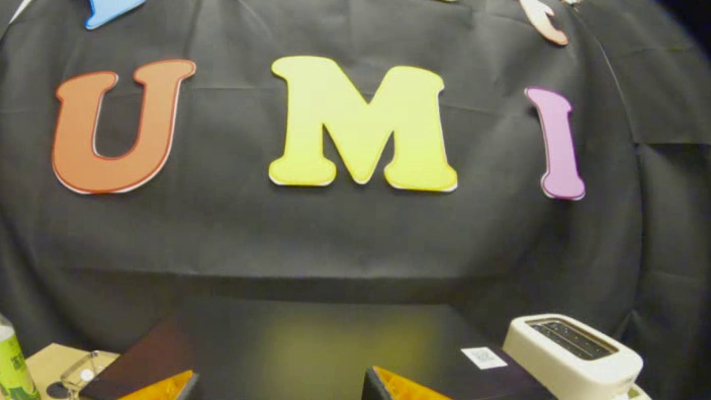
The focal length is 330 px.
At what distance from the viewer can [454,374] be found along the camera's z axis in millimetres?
201

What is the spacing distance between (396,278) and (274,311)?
275 mm

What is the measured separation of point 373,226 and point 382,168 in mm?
117

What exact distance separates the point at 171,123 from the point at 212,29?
261 millimetres

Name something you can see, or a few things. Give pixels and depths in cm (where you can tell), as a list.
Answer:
- white slot toaster [572, 366]
- black toaster oven [320, 361]: 21.0 cm
- green label [6, 361]

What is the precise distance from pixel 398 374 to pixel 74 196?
23.91 inches

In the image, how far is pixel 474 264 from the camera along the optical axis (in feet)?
1.892

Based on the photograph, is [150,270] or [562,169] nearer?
[150,270]

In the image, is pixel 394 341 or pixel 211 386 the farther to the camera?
pixel 394 341

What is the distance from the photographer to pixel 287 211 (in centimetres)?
52.3

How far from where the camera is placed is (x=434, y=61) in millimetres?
661

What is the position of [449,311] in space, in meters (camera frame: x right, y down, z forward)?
(0.111, 0.137, 0.345)

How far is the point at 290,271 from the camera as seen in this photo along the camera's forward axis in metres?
0.498

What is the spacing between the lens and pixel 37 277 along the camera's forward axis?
400mm

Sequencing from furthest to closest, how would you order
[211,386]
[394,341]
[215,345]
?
[394,341]
[215,345]
[211,386]

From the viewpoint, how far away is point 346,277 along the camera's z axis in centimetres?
51.4

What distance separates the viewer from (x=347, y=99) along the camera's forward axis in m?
0.599

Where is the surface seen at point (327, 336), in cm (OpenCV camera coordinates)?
(-2.1, 13.1, 25.5)
